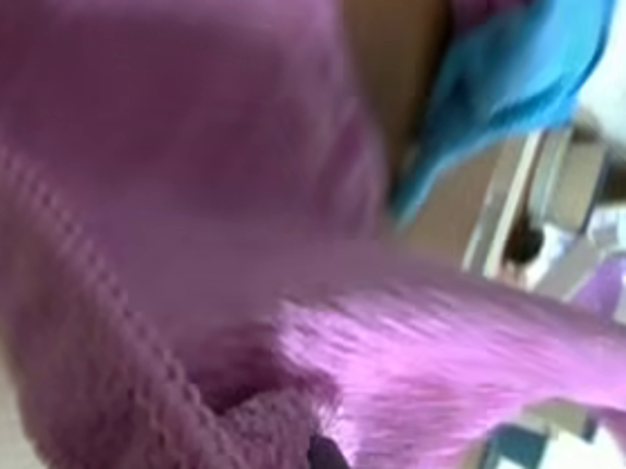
(1) Which is closer: the spot at [203, 81], the spot at [532, 234]?
Solution: spot at [203, 81]
(2) Quick one: the spot at [434, 124] nearer the lens than the spot at [200, 173]?
Solution: no
(3) What's the distance to the spot at [382, 21] from the camera position? Measure in inches. Just the number.
Solution: 14.5
(4) Determine the distance from the spot at [200, 173] to the spot at [461, 108]. Measure in inches. Just the number.
Solution: 11.5
